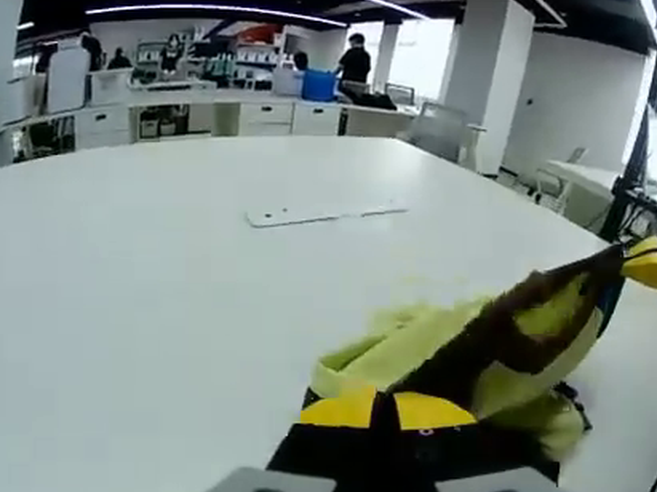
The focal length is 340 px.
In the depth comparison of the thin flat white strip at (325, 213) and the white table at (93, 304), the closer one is the white table.
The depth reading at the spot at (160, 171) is 0.639 m.
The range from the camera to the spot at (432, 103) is 2.785 m.
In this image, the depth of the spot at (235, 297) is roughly 0.328 m.
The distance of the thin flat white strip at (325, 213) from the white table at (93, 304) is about 0.363 m.
